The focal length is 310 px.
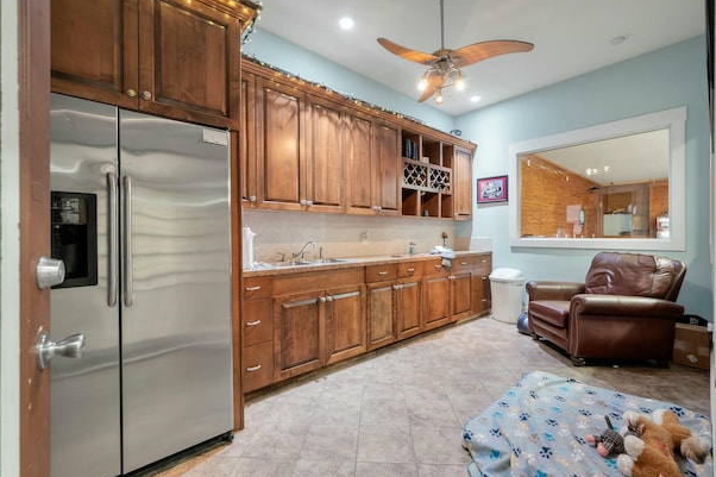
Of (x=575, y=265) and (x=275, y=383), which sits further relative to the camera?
(x=575, y=265)

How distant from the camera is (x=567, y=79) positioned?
155 inches

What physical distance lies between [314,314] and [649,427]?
2067 millimetres

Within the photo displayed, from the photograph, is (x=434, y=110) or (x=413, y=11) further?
(x=434, y=110)

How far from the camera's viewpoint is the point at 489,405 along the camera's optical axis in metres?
2.17

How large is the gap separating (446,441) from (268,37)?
355 centimetres

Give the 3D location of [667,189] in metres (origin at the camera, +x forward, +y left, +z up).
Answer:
(3.36, -3.29, 0.51)

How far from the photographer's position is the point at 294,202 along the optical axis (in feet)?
9.09

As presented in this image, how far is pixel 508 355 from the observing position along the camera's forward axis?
10.1ft

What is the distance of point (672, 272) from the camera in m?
2.92

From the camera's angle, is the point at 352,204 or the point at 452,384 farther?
the point at 352,204

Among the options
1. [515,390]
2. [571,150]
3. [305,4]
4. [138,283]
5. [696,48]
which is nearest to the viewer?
[138,283]

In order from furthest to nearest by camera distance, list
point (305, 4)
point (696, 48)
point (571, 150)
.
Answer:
point (571, 150) → point (696, 48) → point (305, 4)

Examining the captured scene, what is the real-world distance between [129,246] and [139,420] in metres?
0.85

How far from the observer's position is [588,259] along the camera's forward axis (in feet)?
12.6

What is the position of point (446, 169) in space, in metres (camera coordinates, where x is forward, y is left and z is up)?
(4.36, -1.22, 0.95)

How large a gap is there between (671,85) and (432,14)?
2646 mm

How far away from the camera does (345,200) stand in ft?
10.4

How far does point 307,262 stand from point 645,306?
2.97 metres

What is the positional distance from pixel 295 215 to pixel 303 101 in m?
1.06

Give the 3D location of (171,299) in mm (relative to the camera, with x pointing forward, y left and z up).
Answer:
(1614, 959, -314)

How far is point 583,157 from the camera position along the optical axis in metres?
4.13

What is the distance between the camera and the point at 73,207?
1.37 meters
